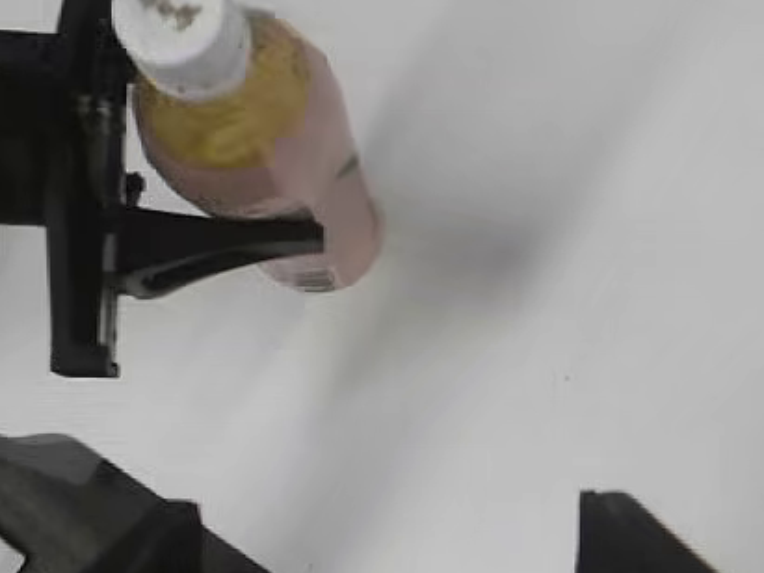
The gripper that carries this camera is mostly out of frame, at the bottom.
In gripper coordinates, the offset from the fingertips to the bottle seen at (x=292, y=153) is 3cm left, 2cm up and 20cm forward.
